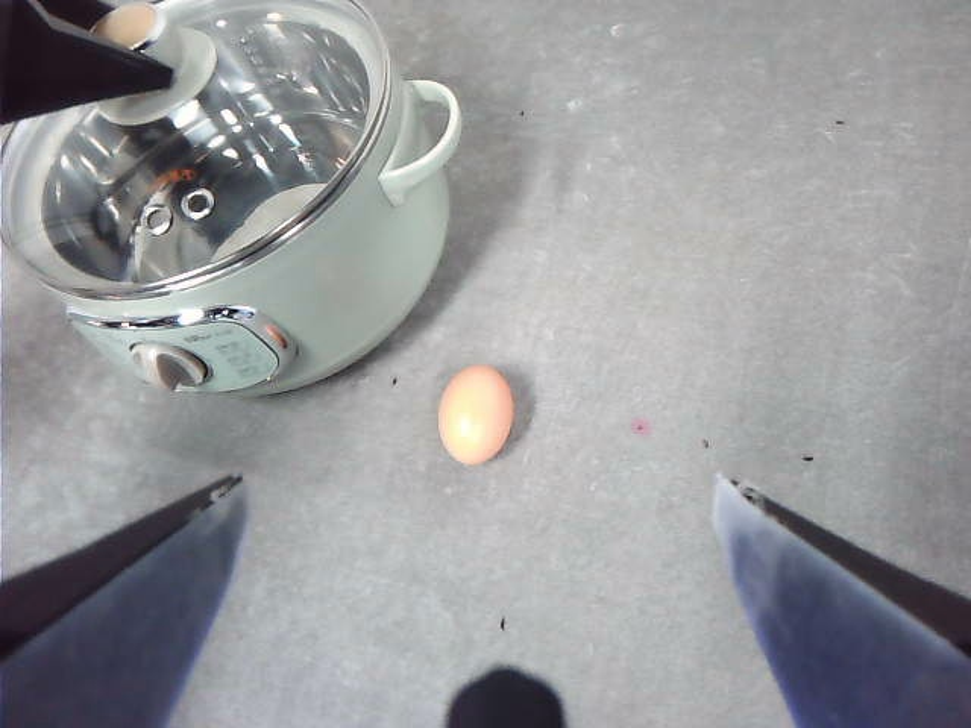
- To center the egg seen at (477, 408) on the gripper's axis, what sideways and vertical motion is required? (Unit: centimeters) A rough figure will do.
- The gripper should go 1 cm left and 9 cm down.
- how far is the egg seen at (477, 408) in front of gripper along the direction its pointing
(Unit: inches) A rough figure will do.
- Approximately 9 in.
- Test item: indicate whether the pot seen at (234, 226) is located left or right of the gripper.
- Should be left.
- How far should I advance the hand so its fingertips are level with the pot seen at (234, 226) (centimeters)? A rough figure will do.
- About 39 cm, forward only.
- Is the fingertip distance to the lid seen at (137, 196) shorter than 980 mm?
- Yes.
